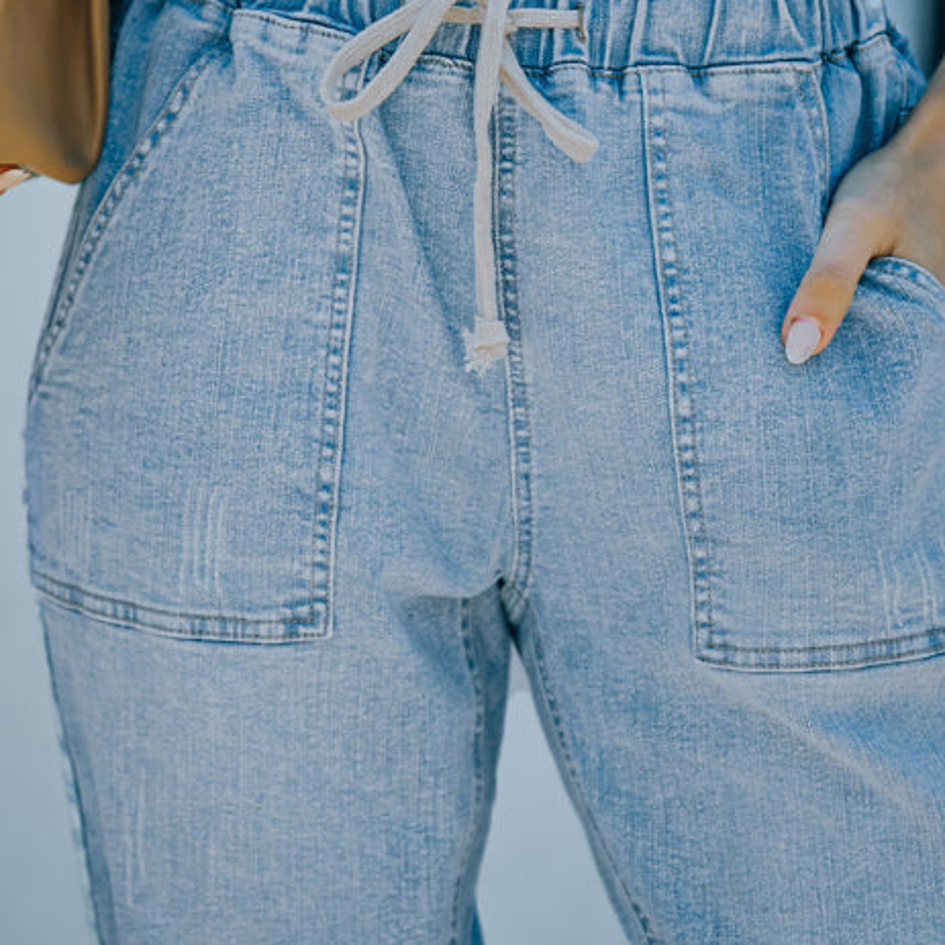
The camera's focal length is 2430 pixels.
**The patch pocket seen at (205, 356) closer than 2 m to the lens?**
Yes

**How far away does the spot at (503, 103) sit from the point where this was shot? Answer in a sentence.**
From where the picture was taken, the spot at (503, 103) is about 1.096 m away.

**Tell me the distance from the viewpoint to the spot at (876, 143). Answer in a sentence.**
Relative to the camera, the spot at (876, 143) sits at a depth of 1.170 m.

